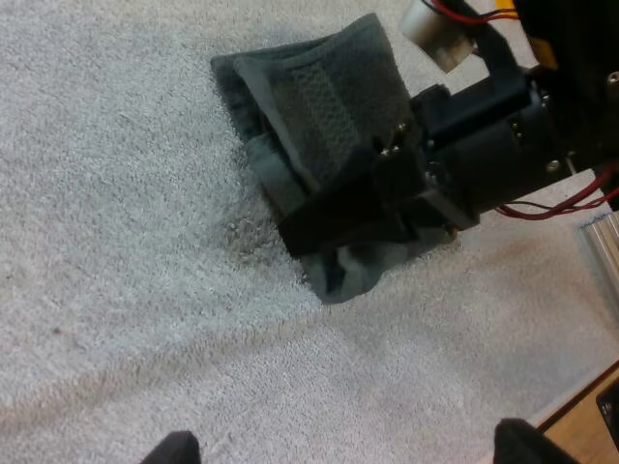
pixel 319,436 depth (from camera) = 35 cm.
pixel 476,177 distance to camera = 26 cm.
pixel 416,311 distance from lens = 43 cm.
foreground pick, pixel 296,127 vs pixel 550,130 = Pixel 550,130.
pixel 359,163 distance from lens = 25 cm.
